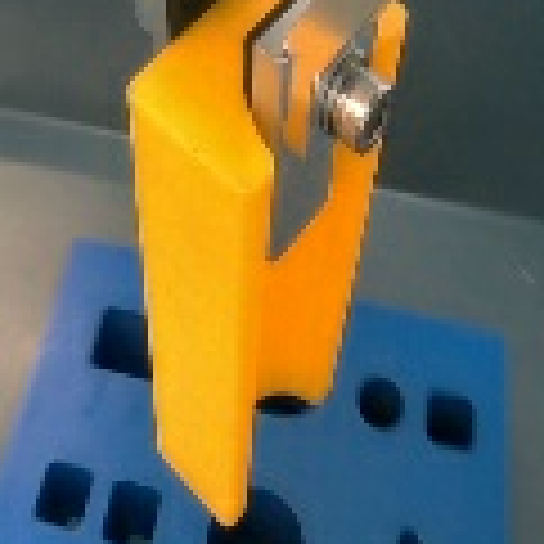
| estimated depth of point column 393, row 465 (cm) | 32 |
| point column 213, row 276 z distance from camera (cm) | 13 |
| point column 541, row 254 z-depth (cm) | 45 |
